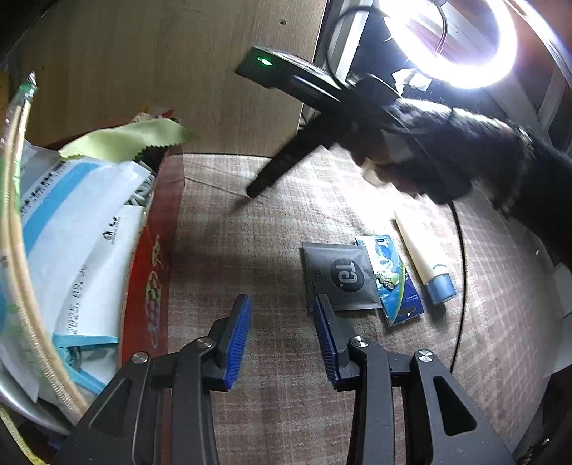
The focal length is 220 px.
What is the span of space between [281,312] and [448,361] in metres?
0.207

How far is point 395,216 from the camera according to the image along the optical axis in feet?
0.938

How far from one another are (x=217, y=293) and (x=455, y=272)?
324mm

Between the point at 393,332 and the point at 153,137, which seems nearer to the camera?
the point at 153,137

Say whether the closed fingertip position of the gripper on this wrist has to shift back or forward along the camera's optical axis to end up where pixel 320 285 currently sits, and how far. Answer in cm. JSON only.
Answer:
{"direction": "forward", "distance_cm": 6.8}

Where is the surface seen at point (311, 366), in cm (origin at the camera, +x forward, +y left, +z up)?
(15.5, -2.2, -10.2)

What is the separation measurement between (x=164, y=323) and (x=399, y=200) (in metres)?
0.357

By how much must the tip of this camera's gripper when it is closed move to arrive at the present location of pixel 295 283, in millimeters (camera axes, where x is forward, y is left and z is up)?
(68, -10, -5)

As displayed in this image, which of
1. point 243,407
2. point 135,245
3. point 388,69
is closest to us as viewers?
point 135,245

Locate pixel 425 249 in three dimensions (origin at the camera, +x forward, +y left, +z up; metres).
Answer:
(0.237, -0.180, -0.012)

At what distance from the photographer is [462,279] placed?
250mm

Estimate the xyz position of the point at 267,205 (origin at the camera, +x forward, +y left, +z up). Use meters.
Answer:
(0.249, 0.019, 0.039)

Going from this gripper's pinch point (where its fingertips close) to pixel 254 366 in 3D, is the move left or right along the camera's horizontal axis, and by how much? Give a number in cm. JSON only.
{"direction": "left", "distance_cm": 2.2}

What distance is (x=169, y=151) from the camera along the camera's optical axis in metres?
0.144

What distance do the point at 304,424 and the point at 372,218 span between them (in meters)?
0.250

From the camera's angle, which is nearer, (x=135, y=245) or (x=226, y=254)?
(x=135, y=245)

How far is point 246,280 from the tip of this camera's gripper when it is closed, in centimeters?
6.8

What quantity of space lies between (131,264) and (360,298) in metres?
0.188

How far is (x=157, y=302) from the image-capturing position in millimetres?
125

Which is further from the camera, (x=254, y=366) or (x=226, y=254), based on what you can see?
(x=226, y=254)

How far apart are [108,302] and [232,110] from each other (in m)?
0.272

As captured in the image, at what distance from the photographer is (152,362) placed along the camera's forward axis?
0.064m

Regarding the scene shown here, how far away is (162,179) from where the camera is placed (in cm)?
13.1

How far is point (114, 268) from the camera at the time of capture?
3.35 inches

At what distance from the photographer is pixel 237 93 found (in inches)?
9.41

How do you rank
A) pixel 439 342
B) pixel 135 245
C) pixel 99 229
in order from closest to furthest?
pixel 99 229
pixel 135 245
pixel 439 342

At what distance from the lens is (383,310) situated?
0.194 metres
